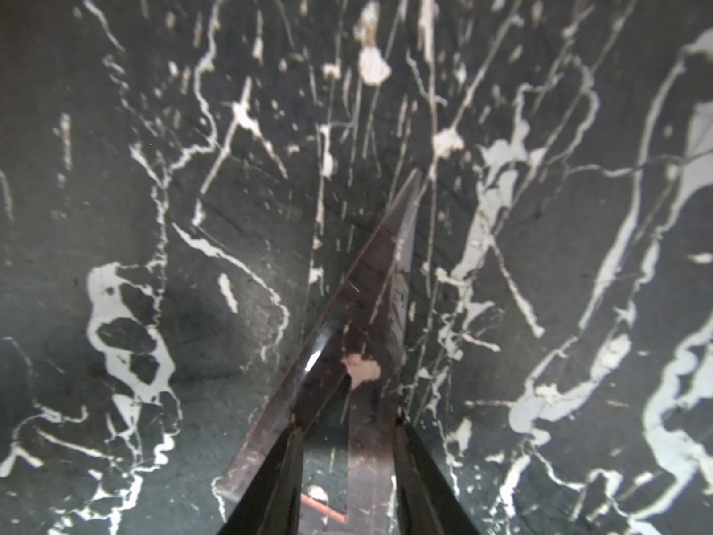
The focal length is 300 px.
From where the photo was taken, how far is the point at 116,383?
3.72 inches

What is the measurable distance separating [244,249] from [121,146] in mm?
39

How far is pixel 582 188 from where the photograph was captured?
0.077m

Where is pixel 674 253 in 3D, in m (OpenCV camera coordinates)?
(0.085, -0.004, 0.082)

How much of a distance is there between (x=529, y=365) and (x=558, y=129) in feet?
0.201

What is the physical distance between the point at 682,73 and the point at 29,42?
0.152 m

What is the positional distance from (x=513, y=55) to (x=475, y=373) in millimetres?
78

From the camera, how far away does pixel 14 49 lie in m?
0.070

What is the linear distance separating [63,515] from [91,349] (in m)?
0.073

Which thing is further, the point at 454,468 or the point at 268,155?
the point at 454,468

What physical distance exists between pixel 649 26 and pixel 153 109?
0.115 metres

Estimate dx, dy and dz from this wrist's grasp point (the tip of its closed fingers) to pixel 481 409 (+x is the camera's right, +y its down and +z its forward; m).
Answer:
(0.041, -0.010, 0.001)

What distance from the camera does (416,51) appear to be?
69mm

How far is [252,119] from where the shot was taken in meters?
0.074

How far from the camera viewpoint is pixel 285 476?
0.232ft

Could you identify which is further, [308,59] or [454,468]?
[454,468]

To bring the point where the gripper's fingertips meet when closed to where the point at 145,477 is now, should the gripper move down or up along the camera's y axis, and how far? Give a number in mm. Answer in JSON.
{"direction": "down", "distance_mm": 19}

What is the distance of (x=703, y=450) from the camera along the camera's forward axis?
0.323 ft

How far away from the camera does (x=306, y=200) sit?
7.9cm

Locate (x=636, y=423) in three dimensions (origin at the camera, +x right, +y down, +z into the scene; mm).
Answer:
(89, 46, 96)

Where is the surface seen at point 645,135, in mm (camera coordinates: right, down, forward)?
(70, -29, 74)

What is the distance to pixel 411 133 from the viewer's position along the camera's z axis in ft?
0.242

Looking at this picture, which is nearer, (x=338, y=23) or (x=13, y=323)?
(x=338, y=23)

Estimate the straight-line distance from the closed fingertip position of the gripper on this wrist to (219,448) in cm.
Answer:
4.7

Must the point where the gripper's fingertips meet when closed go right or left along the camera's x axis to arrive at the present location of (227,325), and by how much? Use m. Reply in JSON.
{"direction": "left", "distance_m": 0.037}
